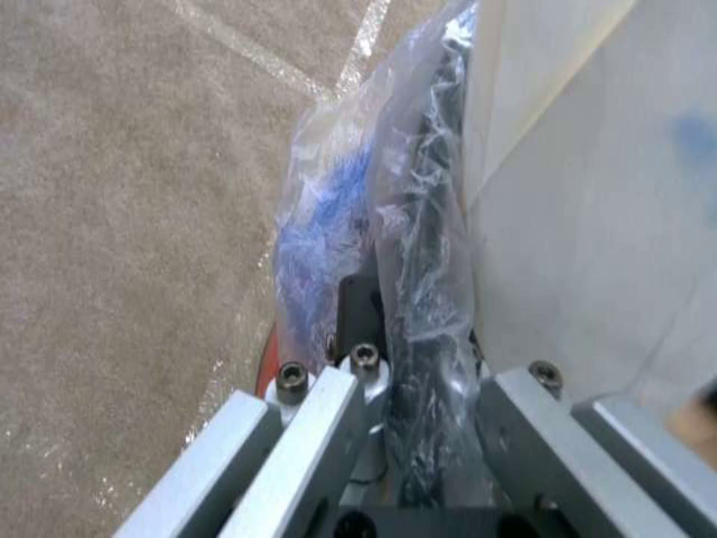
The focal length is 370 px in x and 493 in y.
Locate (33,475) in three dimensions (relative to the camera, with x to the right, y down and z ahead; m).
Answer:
(-0.316, 0.152, 0.353)

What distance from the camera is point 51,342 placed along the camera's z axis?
399 mm

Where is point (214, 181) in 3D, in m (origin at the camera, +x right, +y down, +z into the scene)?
(-0.211, -0.094, 0.537)

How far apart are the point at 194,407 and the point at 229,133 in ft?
1.054

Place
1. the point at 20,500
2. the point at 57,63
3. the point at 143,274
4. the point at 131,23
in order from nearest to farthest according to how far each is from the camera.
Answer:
the point at 20,500 < the point at 143,274 < the point at 57,63 < the point at 131,23

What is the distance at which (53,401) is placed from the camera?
14.96 inches

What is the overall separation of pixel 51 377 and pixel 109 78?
346 mm

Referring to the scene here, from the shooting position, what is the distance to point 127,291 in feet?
1.455

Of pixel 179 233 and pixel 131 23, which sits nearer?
pixel 179 233

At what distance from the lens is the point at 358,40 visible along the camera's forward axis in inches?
30.38

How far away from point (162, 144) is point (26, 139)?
15.9cm

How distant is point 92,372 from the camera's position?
0.401 metres

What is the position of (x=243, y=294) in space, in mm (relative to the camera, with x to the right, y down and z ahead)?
(-153, 27, 486)

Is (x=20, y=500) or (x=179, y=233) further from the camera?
(x=179, y=233)

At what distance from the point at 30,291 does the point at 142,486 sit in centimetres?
21.4

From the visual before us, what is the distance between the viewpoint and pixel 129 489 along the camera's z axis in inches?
14.54

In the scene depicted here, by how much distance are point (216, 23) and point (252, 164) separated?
252 millimetres

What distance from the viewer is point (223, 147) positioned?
0.564 meters

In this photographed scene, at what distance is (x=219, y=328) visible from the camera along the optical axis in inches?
18.16

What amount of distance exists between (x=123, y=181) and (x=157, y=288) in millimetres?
132

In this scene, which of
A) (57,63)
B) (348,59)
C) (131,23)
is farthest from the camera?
(348,59)

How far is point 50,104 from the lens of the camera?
19.82 inches

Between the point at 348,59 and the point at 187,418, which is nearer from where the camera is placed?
the point at 187,418
